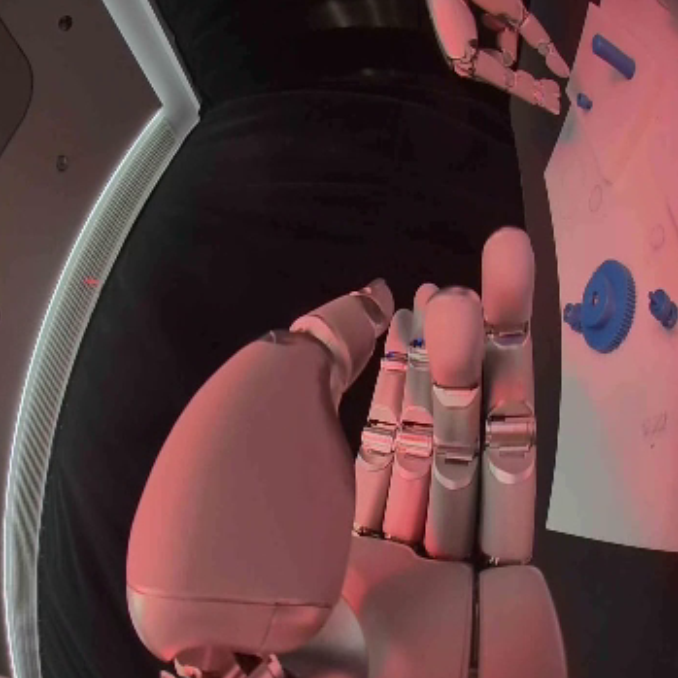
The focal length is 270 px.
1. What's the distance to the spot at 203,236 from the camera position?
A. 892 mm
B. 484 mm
A.
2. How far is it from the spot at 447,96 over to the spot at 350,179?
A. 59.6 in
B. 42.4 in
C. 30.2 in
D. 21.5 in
D.
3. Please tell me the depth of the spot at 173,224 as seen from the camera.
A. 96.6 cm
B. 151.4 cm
A.
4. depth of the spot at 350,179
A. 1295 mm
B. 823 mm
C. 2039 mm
B.
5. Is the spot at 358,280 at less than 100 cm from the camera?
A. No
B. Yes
B.
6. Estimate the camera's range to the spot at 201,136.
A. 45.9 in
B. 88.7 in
A.
